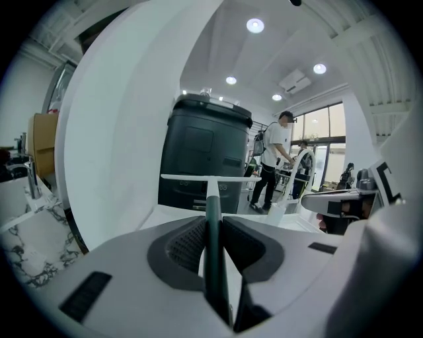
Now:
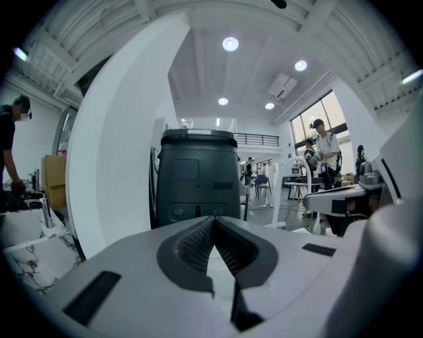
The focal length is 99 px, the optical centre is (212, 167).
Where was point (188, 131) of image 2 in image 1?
[210, 100]
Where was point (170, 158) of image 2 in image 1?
[182, 125]
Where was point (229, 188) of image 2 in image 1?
[237, 166]
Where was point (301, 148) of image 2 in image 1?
[295, 147]
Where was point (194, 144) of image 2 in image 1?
[210, 115]
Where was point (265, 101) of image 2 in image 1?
[273, 92]
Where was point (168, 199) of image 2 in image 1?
[174, 168]
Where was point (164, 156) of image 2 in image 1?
[175, 121]
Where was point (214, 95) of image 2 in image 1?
[223, 72]
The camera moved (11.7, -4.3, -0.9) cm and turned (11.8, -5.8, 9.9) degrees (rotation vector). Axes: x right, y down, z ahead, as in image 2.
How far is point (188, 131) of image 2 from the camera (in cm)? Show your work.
Same point in image 1: (210, 100)
Lens distortion: too large to triangulate
Depth ≈ 51.9 cm
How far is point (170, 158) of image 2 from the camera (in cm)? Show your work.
Same point in image 1: (182, 125)
Lens distortion: small
With the camera's turn undone = (182, 125) rotated by (-11.8, 5.8, -9.9) degrees = (190, 152)
Disparity in x = 190 − 170 = 20 px
Pixels from centre = 190 − 212 = -22 px
Depth = (focal length × move right − pixels from centre × move ahead) ÷ disparity = (99 × 11.7 − (-22) × (-0.9)) ÷ 20 = (1158.3 − 19.8) ÷ 20 = 1138.5 ÷ 20 = 56.9 cm
